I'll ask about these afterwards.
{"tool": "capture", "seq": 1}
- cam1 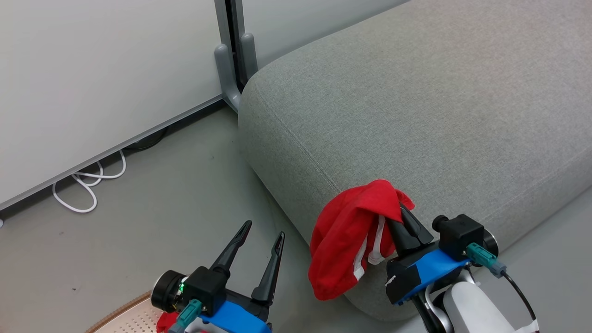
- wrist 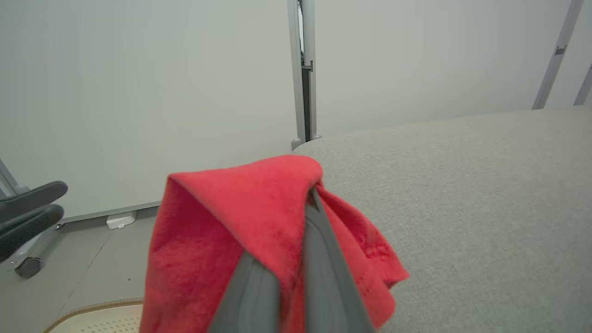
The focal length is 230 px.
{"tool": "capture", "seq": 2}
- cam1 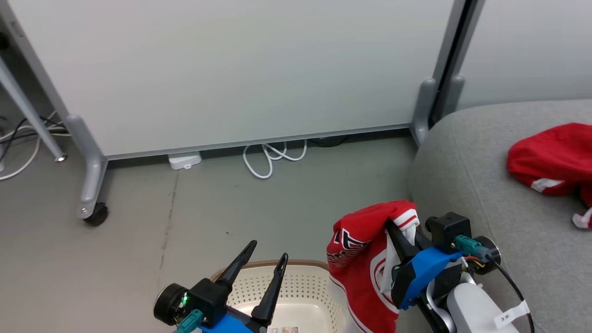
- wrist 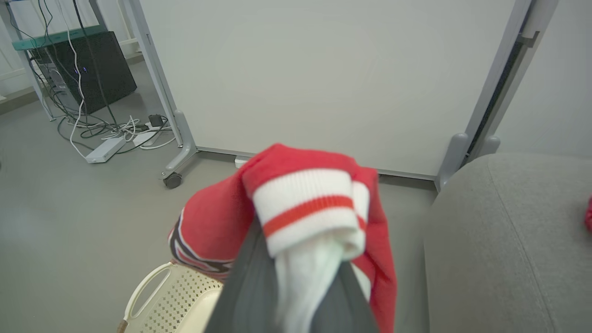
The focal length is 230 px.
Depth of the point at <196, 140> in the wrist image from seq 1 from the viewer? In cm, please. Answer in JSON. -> {"answer_cm": 77.1}
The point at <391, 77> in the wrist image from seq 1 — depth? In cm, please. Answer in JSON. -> {"answer_cm": 80.7}
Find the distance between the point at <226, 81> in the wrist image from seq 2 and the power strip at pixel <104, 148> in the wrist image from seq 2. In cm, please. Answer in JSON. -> {"answer_cm": 82.6}
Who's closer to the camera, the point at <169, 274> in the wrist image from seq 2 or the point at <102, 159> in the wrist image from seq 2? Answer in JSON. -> {"answer": "point at <169, 274> in the wrist image from seq 2"}
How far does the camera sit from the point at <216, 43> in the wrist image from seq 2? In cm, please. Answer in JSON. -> {"answer_cm": 67.1}
